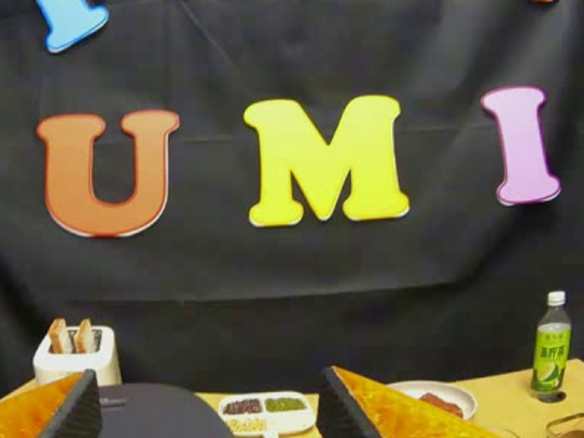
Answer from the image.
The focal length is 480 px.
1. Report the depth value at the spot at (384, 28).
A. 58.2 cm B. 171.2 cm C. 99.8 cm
C. 99.8 cm
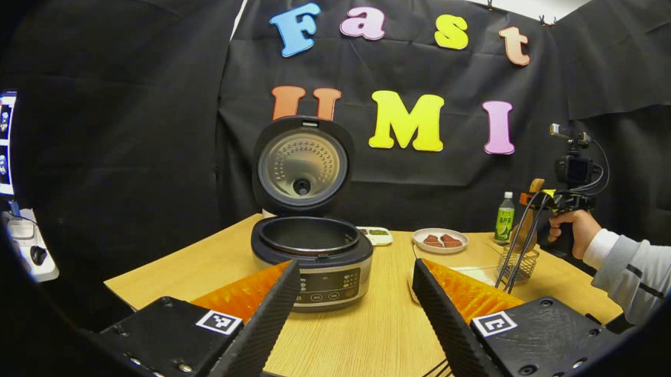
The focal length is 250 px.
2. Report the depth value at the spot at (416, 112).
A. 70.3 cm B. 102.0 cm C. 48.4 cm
B. 102.0 cm
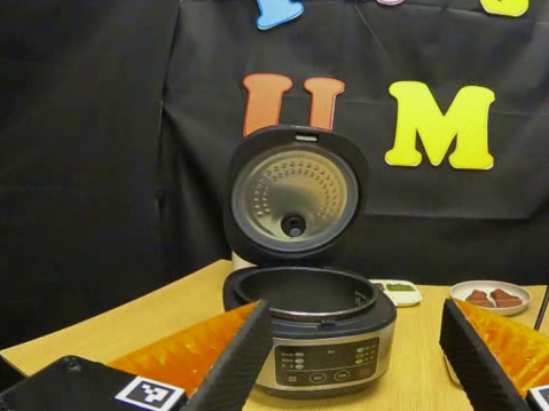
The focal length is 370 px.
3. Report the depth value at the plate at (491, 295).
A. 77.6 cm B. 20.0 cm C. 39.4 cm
A. 77.6 cm
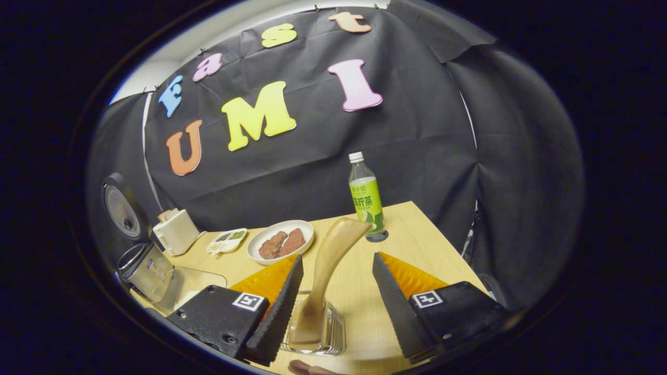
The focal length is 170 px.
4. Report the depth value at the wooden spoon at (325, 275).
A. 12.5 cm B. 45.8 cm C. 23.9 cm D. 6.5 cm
A. 12.5 cm
